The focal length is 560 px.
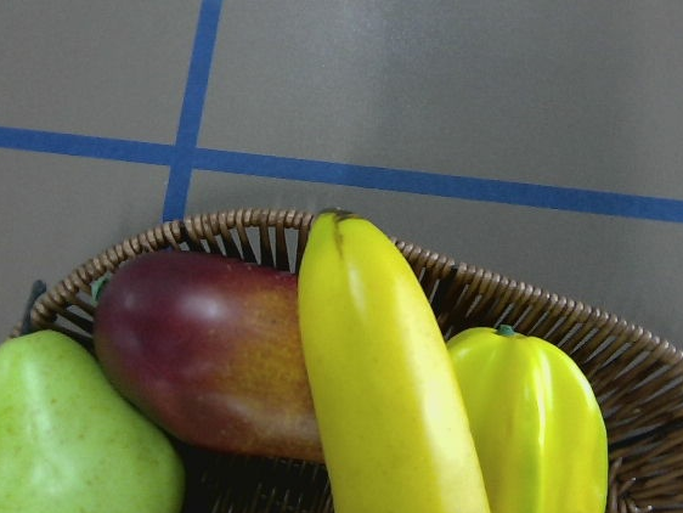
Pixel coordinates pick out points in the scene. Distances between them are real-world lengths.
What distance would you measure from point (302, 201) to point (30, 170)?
128 millimetres

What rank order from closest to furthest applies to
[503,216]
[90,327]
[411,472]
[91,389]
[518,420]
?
1. [411,472]
2. [518,420]
3. [91,389]
4. [90,327]
5. [503,216]

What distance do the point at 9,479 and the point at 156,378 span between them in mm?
52

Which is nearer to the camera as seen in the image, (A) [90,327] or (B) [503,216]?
(A) [90,327]

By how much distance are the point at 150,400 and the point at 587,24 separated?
247mm

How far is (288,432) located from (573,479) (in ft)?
0.287

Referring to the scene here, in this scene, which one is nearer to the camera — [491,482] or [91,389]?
[491,482]

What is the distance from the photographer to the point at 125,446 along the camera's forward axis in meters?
0.182

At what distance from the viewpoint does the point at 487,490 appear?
16.4cm

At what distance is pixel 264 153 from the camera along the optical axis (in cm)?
25.7

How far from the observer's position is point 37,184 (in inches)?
10.25

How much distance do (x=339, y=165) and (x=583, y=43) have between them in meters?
0.127

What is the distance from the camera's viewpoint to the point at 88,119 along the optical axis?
10.35 inches

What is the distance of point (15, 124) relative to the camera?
0.264 metres

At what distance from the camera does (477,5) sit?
0.261 meters

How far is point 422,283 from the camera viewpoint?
0.700ft

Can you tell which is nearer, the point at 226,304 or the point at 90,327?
the point at 226,304

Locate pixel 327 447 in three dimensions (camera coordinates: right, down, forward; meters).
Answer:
(-0.004, 0.055, 0.163)

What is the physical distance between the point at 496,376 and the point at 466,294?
0.134 feet

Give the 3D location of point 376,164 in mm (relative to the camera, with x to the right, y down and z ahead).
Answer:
(16, -42, 254)

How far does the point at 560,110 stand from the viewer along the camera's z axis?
25.4 cm

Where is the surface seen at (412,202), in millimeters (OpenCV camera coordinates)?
(32, -24, 251)

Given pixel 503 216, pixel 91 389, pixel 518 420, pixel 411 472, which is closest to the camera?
pixel 411 472
